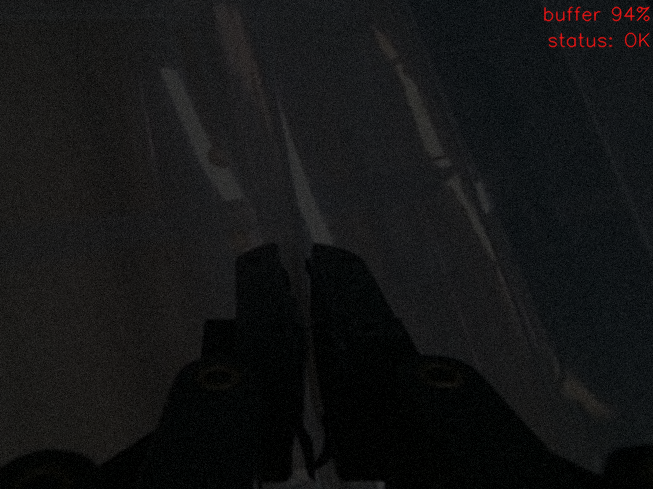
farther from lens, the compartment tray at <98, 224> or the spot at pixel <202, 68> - the spot at pixel <202, 68>
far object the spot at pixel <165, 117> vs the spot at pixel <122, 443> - the spot at pixel <165, 117>
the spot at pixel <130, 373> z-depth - 256mm
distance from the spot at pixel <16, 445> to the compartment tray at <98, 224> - 113mm
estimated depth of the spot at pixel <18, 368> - 235mm
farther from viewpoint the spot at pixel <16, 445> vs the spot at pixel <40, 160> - the spot at pixel <40, 160>
